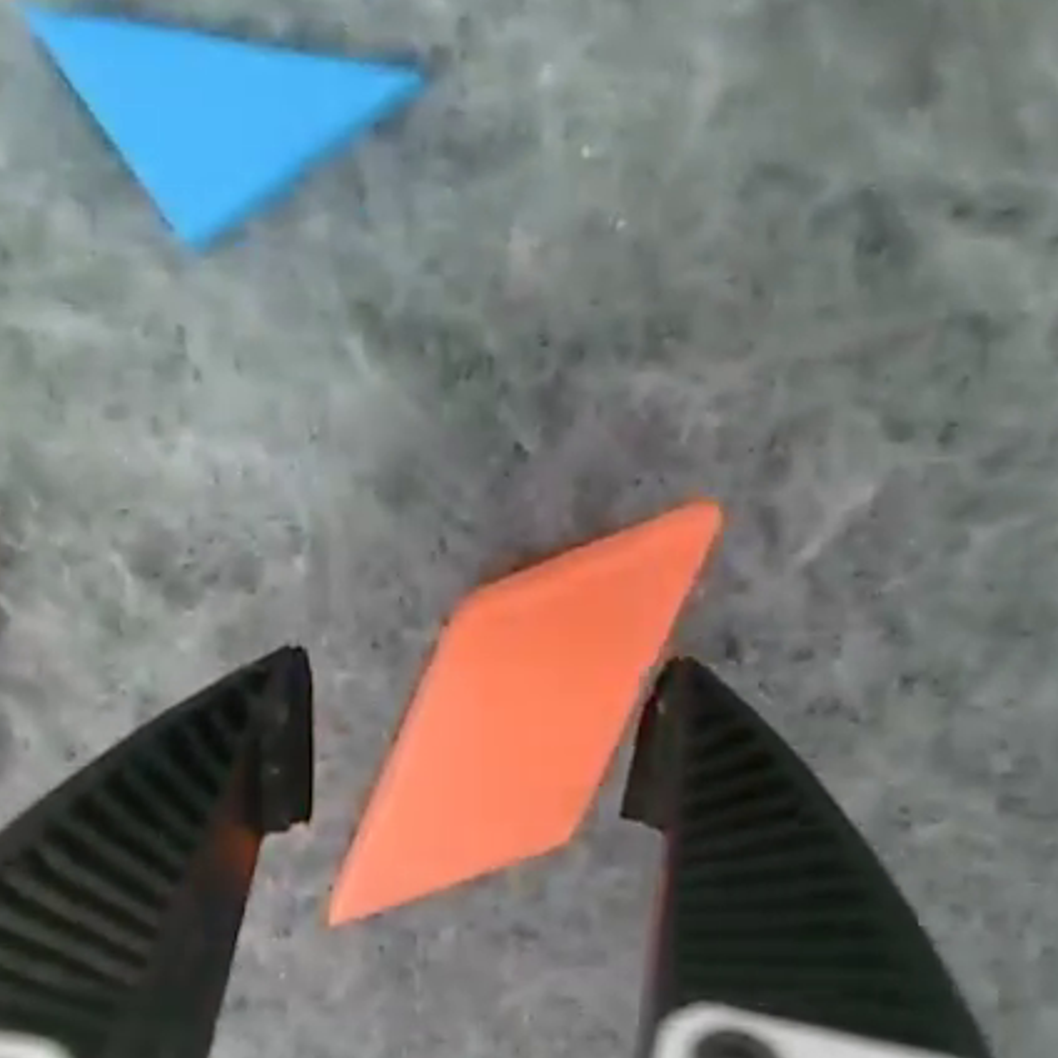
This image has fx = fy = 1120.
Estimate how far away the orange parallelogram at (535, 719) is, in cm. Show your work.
Physical span ≈ 2.7 cm
Edges: (427, 668), (611, 756)
Span in pixels = √((611 − 427)² + (756 − 668)²) = 204 px
Distance from the camera = focal length × physical span / span in pixels = 1120 × 2.7 / 204 = 14.8 cm
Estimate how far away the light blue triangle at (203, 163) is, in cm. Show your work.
Physical span ≈ 2.4 cm
Edges: (190, 245), (224, 38)
Span in pixels = √((224 − 190)² + (245 − 38)²) = 210 px
Distance from the camera = focal length × physical span / span in pixels = 1120 × 2.4 / 210 = 12.8 cm
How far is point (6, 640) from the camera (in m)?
0.153
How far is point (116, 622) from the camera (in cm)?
15.2
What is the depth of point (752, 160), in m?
0.140
